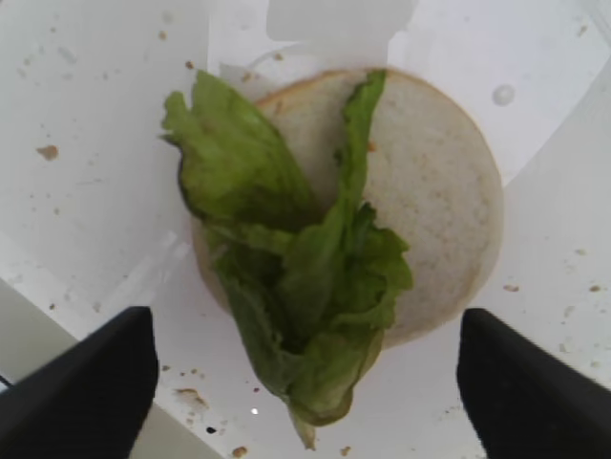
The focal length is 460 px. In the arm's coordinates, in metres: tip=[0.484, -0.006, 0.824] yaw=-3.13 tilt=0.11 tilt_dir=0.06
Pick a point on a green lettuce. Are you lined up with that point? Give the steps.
Green lettuce: at (287, 259)
Going straight down, the gripper lands at: (309, 331)
Gap right in the image ≈ -0.007 m
Gap up in the image ≈ 0.020 m
Image right, in the arm's axes = (cos(yaw), sin(yaw)) = (cos(-3.13), sin(-3.13)) = (-1.000, -0.012)
Image up, in the arm's axes = (-sin(yaw), cos(yaw)) = (0.012, -1.000)
Move = gap right × image right + gap up × image up = -0.007 × (-1.000, -0.012) + 0.020 × (0.012, -1.000) = (0.007, -0.020) m
Target = tip + move = (0.484, -0.006) + (0.007, -0.020) = (0.491, -0.026) m
Distance to move = √(0.007² + (-0.020)²) = 0.021 m
Lined up (within 0.02 m)? 0.021 ≥ 0.02, so no
